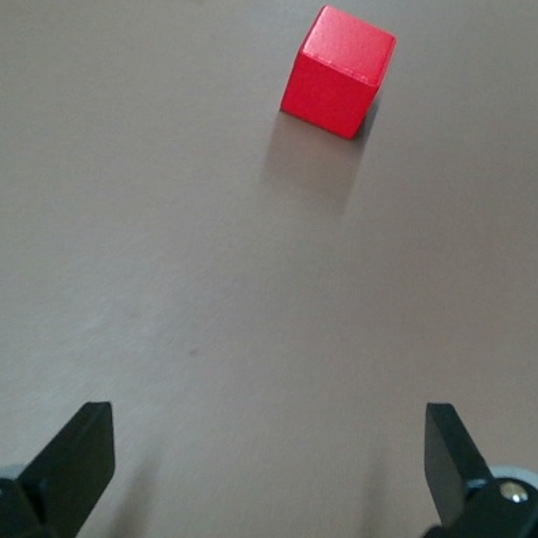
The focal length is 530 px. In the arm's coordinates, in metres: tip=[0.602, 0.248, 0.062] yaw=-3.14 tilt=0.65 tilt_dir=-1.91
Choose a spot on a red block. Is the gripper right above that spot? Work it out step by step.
Red block: pixel (340, 67)
Going straight down, the gripper lands at: (241, 442)
Gap right in the picture ≈ 0.041 m
Gap up in the picture ≈ 0.188 m
Picture right, in the arm's axes = (cos(yaw), sin(yaw)) = (cos(-3.14), sin(-3.14)) = (-1.000, -0.002)
Picture up, in the arm's axes = (-sin(yaw), cos(yaw)) = (0.002, -1.000)
Move = gap right × picture right + gap up × picture up = 0.041 × (-1.000, -0.002) + 0.188 × (0.002, -1.000) = (-0.041, -0.188) m
Goal = tip + move = (0.602, 0.248) + (-0.041, -0.188) = (0.561, 0.060) m
Distance to move = √((-0.041)² + (-0.188)²) = 0.192 m
Lined up (within 0.02 m)? 0.192 ≥ 0.02, so no
